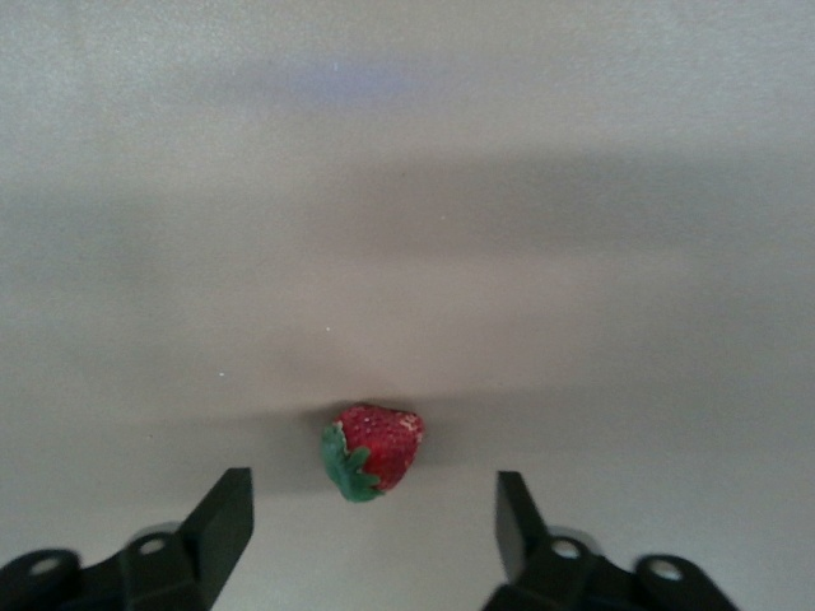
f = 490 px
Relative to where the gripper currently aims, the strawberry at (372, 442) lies two millimetres to the left and fourteen millimetres up.
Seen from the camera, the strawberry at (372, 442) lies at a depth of one hundred sixty-six millimetres.
